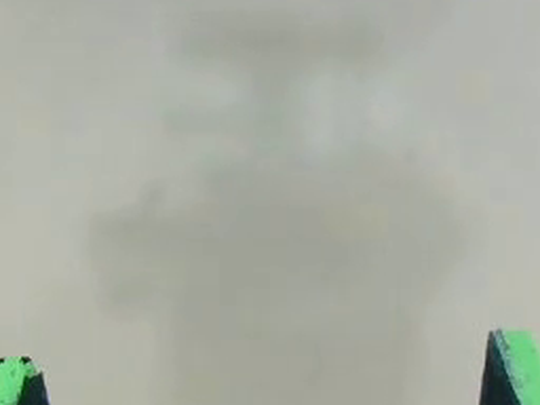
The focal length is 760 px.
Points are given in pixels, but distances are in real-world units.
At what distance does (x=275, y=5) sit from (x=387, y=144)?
8.0cm

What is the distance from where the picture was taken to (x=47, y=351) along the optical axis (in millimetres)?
358

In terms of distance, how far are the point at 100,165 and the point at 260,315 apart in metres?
0.101

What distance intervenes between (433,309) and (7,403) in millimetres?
268

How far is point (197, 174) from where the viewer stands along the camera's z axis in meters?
0.344

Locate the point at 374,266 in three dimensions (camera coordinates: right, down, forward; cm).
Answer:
(4.8, 3.0, 35.2)

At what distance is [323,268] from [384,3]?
0.124 metres

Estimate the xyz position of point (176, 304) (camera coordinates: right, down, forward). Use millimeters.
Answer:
(-44, 48, 354)

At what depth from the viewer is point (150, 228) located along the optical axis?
348 mm

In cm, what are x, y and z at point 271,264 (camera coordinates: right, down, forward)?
(0.1, 2.9, 35.1)

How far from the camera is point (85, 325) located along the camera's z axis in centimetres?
35.6

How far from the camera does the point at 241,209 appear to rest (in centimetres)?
34.7

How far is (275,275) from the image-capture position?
35.2 cm

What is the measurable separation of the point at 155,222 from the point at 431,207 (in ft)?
0.416

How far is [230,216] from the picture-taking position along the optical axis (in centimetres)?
34.8

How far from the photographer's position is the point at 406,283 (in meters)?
0.353

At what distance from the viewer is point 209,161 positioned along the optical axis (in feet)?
1.127

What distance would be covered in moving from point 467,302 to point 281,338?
0.295 feet
